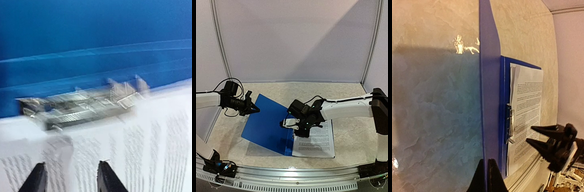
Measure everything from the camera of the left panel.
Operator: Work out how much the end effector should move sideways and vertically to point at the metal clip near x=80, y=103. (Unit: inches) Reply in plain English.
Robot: In the wrist camera view, aligning the jaws with the metal clip near x=80, y=103 takes a move of 0.3 in to the right and 0.5 in up.
